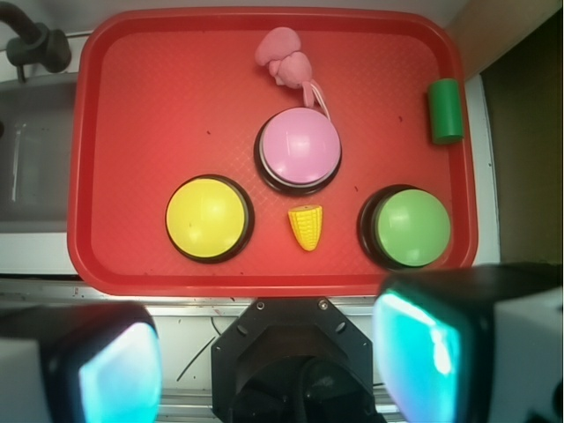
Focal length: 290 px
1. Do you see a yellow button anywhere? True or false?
True
